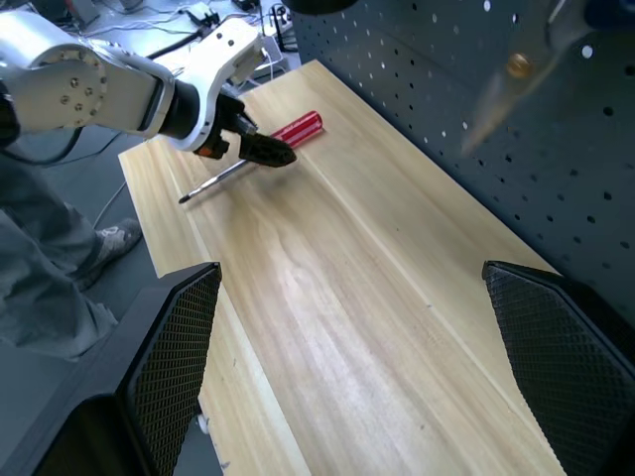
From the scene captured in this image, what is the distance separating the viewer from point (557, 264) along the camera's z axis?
310mm

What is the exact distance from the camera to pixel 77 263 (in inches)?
45.04

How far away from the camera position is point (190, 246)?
1.266 feet

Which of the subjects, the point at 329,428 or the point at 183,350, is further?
the point at 329,428

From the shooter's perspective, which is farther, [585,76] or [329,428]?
[329,428]

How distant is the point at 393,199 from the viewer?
1.240 ft

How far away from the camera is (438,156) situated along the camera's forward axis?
0.388 meters

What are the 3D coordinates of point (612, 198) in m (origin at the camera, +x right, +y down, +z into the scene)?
(0.183, -0.024, 0.237)

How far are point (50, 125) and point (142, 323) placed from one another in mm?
249

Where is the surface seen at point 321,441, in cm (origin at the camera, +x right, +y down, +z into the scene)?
(0.7, 14.2, 27.1)

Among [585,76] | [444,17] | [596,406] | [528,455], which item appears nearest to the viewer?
[596,406]

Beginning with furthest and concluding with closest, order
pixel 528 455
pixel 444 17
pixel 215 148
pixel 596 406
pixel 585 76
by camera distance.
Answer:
pixel 215 148 > pixel 444 17 > pixel 528 455 > pixel 585 76 > pixel 596 406

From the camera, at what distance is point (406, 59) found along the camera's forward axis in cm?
35.5

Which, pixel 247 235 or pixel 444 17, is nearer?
pixel 444 17

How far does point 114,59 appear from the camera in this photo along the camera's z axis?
0.273 meters

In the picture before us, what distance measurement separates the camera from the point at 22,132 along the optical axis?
0.803ft

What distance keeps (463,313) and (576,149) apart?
0.139 metres

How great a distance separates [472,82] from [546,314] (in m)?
0.263

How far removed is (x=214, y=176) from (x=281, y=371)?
232 mm

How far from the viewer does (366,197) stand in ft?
1.264

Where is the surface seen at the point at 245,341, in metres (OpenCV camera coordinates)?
(-0.055, 0.085, 0.320)

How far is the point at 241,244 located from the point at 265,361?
11.9 cm

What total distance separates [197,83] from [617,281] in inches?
13.71
